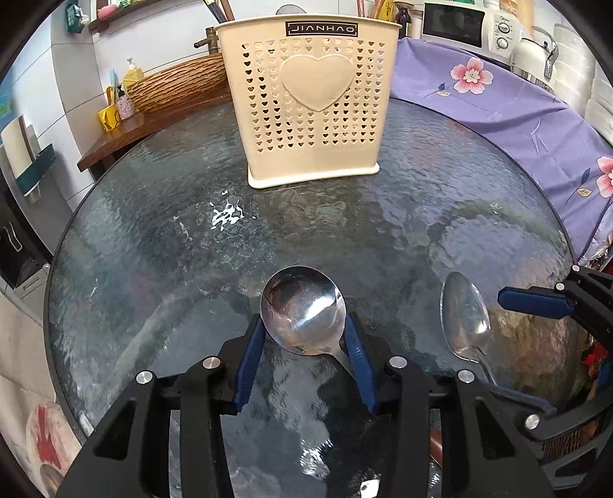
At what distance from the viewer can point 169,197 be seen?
0.731ft

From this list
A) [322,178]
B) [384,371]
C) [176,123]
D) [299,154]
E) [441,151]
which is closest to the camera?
[384,371]

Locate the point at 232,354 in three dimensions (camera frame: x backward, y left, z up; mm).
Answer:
(-86, 30, -39)

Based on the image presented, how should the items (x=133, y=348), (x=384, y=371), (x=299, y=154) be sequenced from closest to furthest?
(x=384, y=371) → (x=133, y=348) → (x=299, y=154)

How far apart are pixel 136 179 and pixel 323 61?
29.6 cm

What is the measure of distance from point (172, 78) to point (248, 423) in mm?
785

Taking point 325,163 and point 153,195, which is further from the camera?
point 153,195

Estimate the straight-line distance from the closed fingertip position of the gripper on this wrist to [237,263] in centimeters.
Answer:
6.6

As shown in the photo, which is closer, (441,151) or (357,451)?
(357,451)

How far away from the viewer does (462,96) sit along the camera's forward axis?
500mm

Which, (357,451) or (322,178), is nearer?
(357,451)

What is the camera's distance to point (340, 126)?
18.0cm

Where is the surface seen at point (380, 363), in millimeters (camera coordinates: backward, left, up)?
(-79, -28, -40)

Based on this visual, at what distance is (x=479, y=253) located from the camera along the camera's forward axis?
16.0cm

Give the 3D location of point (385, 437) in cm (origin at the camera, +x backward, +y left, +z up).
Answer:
(-8.9, -4.1, -9.2)

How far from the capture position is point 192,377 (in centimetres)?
6.8

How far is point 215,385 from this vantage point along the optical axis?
0.070 meters

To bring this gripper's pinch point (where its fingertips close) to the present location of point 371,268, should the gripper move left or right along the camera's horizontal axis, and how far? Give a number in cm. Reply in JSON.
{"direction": "right", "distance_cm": 4.4}

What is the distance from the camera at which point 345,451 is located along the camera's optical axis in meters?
0.087

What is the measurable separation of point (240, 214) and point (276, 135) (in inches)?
2.93

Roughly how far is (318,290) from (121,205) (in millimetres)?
276

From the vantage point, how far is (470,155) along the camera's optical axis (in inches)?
10.98

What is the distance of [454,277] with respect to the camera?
0.483 feet

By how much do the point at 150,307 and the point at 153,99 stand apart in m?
0.717

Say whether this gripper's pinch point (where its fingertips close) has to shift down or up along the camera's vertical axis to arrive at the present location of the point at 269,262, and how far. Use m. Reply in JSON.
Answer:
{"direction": "up", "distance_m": 0.031}

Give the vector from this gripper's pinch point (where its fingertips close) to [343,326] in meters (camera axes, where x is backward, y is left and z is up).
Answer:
(0.015, -0.019, 0.000)

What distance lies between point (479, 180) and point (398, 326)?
244 mm
